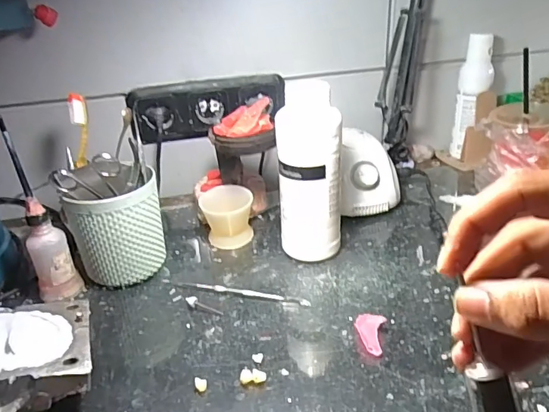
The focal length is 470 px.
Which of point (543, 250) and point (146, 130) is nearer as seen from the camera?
point (543, 250)

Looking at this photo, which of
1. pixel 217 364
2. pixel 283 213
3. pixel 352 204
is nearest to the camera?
pixel 217 364

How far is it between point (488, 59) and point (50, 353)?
2.190 ft

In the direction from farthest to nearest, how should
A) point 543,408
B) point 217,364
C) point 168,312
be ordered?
point 168,312 > point 217,364 > point 543,408

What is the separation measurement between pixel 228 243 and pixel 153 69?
30.6cm

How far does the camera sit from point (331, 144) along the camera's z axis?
0.469 metres

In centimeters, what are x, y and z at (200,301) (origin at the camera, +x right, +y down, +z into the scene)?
(-7.4, 9.6, 47.8)

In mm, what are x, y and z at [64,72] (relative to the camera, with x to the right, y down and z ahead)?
(-275, -175, 619)

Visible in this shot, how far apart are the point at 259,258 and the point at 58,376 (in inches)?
10.16

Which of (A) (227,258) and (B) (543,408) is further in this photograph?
(A) (227,258)

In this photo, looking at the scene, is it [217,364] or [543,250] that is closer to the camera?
[543,250]

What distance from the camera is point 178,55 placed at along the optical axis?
713 mm

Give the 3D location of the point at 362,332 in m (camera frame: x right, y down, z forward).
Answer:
(0.078, 0.112, 0.421)

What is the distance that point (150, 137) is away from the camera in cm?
65.9

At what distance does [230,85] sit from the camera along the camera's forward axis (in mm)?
657

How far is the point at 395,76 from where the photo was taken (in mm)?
660

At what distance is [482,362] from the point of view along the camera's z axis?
20.0cm

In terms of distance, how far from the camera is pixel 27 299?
497 mm

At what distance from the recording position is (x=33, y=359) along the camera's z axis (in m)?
0.348

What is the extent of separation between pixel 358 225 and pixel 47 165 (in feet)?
1.382

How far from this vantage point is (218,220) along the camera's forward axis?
22.07 inches

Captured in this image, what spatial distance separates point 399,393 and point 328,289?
0.454 feet

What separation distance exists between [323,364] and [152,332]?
16.4cm
